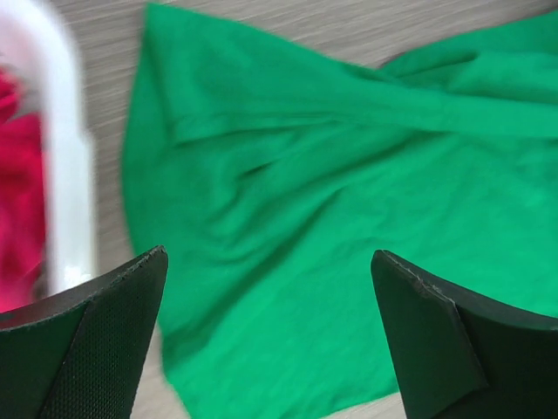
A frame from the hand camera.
[request] Once the photo is flipped top to bottom, which side of the frame holds the white basket at <37, 47>, left or right?
[reply] left
[request] Which image half, left or right, should the arm drop a lid in so it is on the other side from the part of the white basket at <37, 47>?
[reply] right
